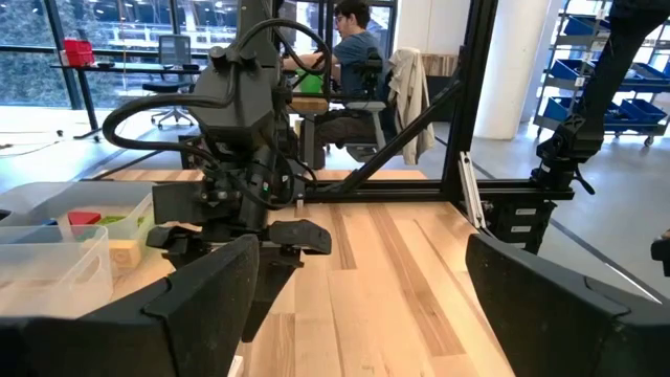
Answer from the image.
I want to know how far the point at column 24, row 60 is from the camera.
Roughly 389.1 cm from the viewpoint.

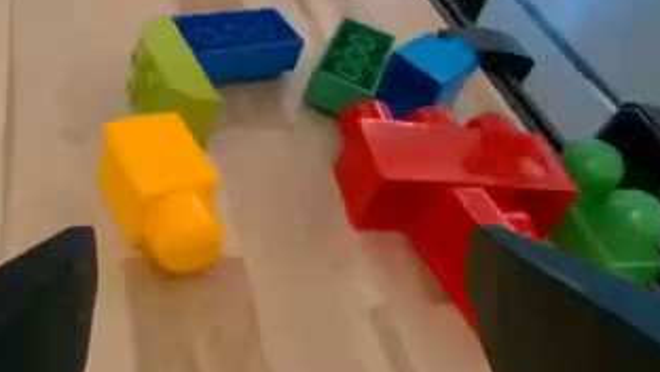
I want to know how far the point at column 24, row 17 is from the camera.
Roughly 32.7 cm from the viewpoint.

